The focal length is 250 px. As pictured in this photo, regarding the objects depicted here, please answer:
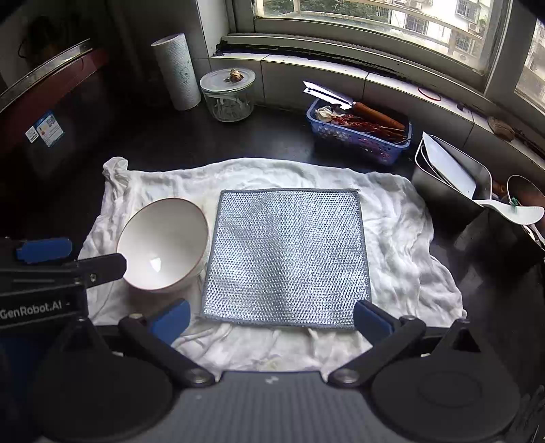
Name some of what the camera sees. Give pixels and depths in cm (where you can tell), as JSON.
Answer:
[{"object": "white ladle", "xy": [518, 211]}, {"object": "dark desk", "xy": [273, 136], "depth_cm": 42.2}, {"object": "mesh scrub cloth", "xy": [286, 256]}]

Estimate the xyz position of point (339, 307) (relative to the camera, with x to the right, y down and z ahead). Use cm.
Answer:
(7.3, 7.4, 26.2)

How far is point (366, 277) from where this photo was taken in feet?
0.916

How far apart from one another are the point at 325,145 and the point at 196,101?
1.056 feet

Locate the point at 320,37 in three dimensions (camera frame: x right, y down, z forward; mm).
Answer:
(97, -403, 383)

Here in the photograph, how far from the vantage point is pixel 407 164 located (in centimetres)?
36.6

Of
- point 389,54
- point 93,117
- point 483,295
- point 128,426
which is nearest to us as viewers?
point 128,426

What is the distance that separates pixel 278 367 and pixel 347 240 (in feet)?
0.560

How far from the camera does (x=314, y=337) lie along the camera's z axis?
25.0 centimetres

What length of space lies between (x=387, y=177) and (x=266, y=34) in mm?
393

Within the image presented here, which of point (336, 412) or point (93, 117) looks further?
point (93, 117)

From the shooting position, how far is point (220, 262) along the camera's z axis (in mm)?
300

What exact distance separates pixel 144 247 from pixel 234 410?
0.931 feet

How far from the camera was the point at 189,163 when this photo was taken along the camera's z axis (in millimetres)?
400

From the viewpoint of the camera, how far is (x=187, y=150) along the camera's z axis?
1.374ft

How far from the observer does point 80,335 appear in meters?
0.064

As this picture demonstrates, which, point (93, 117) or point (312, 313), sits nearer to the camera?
point (312, 313)

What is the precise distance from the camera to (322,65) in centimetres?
37.2
